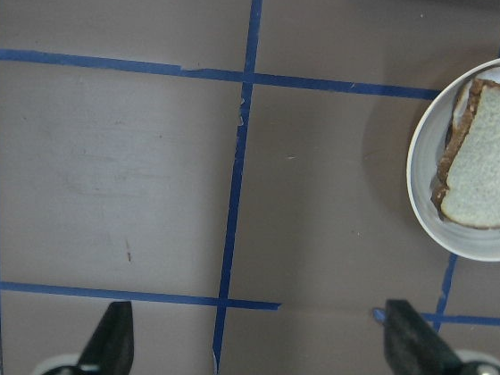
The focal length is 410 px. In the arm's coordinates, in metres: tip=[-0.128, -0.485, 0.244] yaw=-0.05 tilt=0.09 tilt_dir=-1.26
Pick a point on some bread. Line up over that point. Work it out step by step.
Bread: pixel (469, 195)
Spot straight below the gripper: (228, 169)
Offset right in the image ~ 0.234 m
Offset up in the image ~ -0.029 m
Image right, in the arm's axes = (cos(yaw), sin(yaw)) = (cos(-0.05), sin(-0.05)) = (0.999, -0.050)
Image up, in the arm's axes = (-sin(yaw), cos(yaw)) = (0.050, 0.999)
Move = offset right * image right + offset up * image up = 0.234 * (0.999, -0.050) + (-0.029) * (0.050, 0.999) = (0.232, -0.041) m
Goal = tip + move = (-0.128, -0.485) + (0.232, -0.041) = (0.104, -0.526) m
Length of the move = sqrt(0.232**2 + (-0.041)**2) = 0.236 m
Lined up before the move (within 0.02 m)? 0.236 >= 0.02, so no
